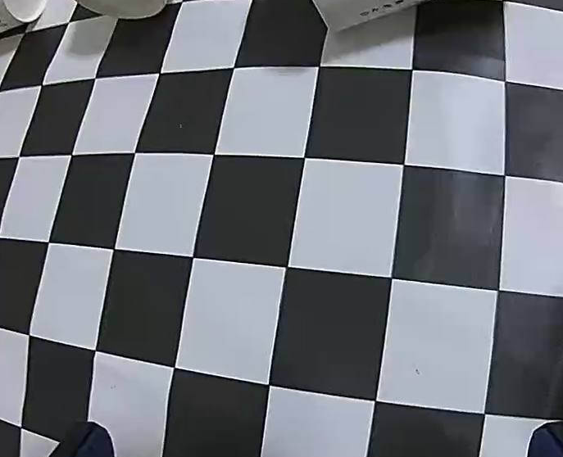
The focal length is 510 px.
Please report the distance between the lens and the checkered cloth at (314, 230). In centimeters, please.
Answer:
Roughly 19.3 cm.
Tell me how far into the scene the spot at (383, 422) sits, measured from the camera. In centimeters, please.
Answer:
Roughly 16.7 cm.
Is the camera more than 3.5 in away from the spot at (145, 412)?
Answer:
Yes.
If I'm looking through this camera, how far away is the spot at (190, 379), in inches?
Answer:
Roughly 7.4 in.
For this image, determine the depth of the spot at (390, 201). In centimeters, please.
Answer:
Roughly 18.9 cm.
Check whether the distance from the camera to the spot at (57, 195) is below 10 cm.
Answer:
No.
